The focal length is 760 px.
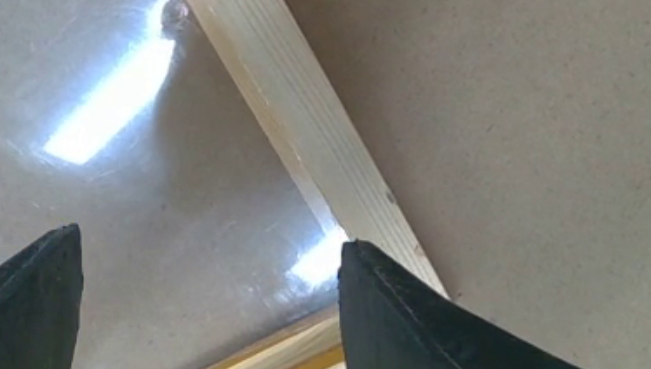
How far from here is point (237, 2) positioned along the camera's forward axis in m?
0.17

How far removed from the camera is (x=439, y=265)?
218 mm

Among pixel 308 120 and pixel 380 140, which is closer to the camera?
pixel 308 120

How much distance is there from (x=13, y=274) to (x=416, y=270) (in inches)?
4.37

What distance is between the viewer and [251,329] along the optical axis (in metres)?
0.22

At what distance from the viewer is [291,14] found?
173 mm

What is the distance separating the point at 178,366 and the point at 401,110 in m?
0.10

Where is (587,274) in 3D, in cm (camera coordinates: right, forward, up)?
(7.2, 22.3, -2.5)

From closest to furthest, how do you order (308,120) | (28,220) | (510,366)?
(510,366) < (308,120) < (28,220)

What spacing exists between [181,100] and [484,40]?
7.9cm

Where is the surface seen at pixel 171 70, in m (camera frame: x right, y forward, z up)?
(-0.041, 0.192, 0.030)

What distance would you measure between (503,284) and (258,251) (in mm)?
70

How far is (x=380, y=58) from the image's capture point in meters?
0.20

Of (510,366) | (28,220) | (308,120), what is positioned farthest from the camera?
(28,220)

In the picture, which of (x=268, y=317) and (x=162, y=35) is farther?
(x=268, y=317)

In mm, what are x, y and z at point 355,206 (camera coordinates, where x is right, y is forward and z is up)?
(7, 189, -5)

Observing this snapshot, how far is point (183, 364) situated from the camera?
221 mm

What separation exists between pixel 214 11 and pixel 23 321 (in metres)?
0.10

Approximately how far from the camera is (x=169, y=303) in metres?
0.21

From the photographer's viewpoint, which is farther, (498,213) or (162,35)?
(498,213)

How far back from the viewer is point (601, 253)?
22.1 cm

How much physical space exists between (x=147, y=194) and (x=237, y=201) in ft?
0.08

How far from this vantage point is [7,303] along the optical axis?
0.10 metres
